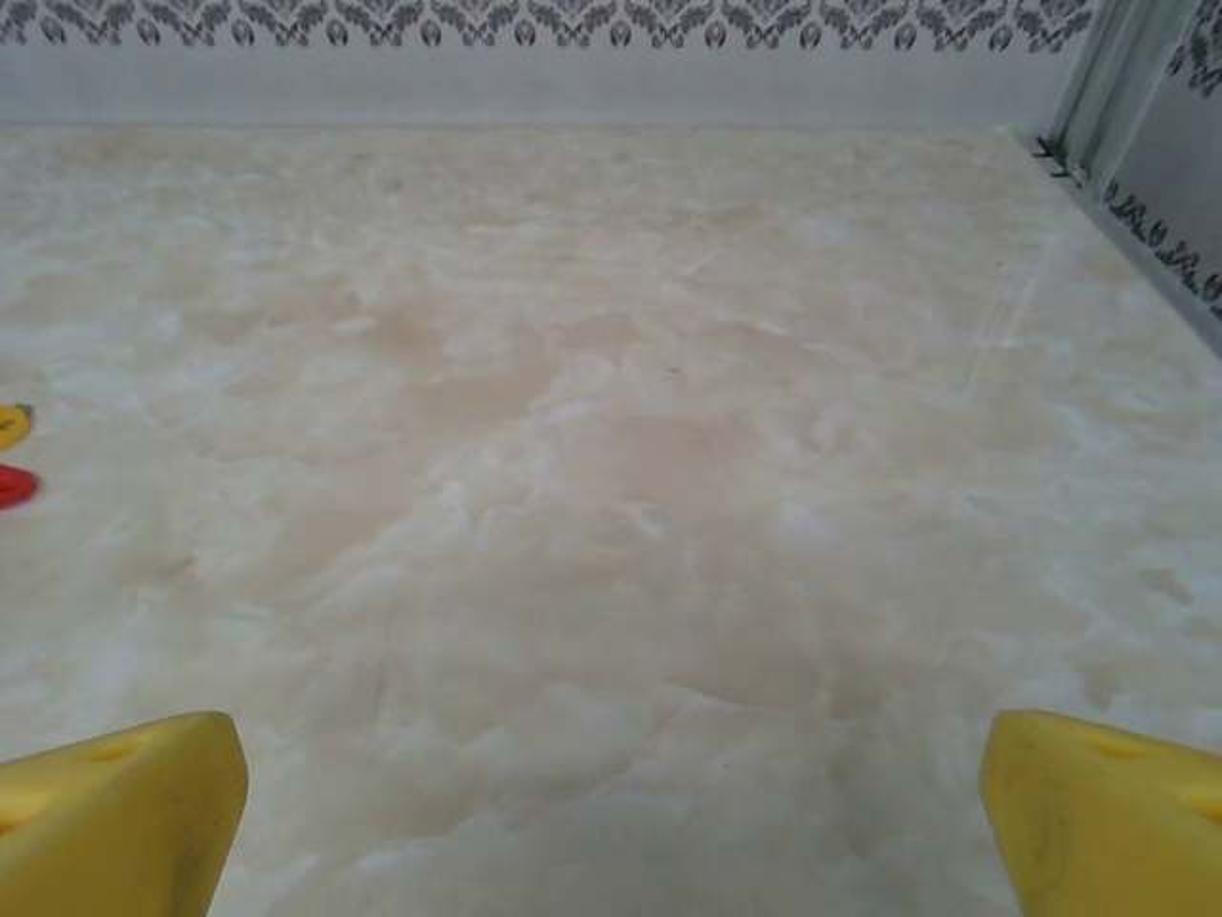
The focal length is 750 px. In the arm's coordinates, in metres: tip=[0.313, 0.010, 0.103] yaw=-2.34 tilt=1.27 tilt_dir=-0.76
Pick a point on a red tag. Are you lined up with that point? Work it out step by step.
Red tag: pixel (12, 486)
Spot straight below the gripper: below the image
Offset right in the image: about -0.201 m
Offset up in the image: about 0.133 m
Image right, in the arm's axes = (cos(yaw), sin(yaw)) = (cos(-2.34), sin(-2.34)) = (-0.696, -0.718)
Image up, in the arm's axes = (-sin(yaw), cos(yaw)) = (0.718, -0.696)
Move = offset right * image right + offset up * image up = -0.201 * (-0.696, -0.718) + 0.133 * (0.718, -0.696) = (0.235, 0.052) m
Goal = tip + move = (0.313, 0.010) + (0.235, 0.052) = (0.548, 0.062) m
Length of the move = sqrt(0.235^2 + 0.052^2) = 0.241 m
Lined up (within 0.02 m)? 0.241 >= 0.02, so no
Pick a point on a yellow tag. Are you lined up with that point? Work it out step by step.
Yellow tag: pixel (10, 425)
Spot straight below the gripper: below the image
Offset right in the image: about -0.220 m
Offset up in the image: about 0.164 m
Image right, in the arm's axes = (cos(yaw), sin(yaw)) = (cos(-2.34), sin(-2.34)) = (-0.696, -0.718)
Image up, in the arm's axes = (-sin(yaw), cos(yaw)) = (0.718, -0.696)
Move = offset right * image right + offset up * image up = -0.220 * (-0.696, -0.718) + 0.164 * (0.718, -0.696) = (0.271, 0.044) m
Goal = tip + move = (0.313, 0.010) + (0.271, 0.044) = (0.584, 0.054) m
Length of the move = sqrt(0.271^2 + 0.044^2) = 0.275 m
Lined up (within 0.02 m)? 0.275 >= 0.02, so no
